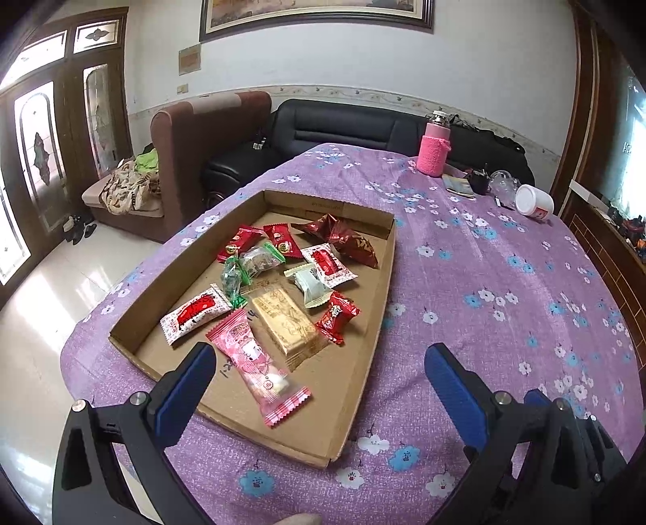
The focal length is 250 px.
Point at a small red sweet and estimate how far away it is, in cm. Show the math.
Location: (337, 317)
Edge pixels: (327, 338), (348, 299)
Size in pixels = sqrt((348 - 327)**2 + (338 - 299)**2) = 44 px
Physical size ~ 4.0 cm
Distance = focal length * physical size / size in pixels = 250 * 4.0 / 44 = 22.7 cm
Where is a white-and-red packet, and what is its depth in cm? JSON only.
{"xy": [198, 313], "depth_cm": 21.0}
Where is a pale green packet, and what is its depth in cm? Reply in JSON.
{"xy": [309, 283], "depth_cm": 24.1}
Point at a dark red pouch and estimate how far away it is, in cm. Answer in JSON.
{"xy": [349, 242], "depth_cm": 27.8}
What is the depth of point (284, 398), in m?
0.164
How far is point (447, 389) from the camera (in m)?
0.082
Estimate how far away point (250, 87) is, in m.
1.562
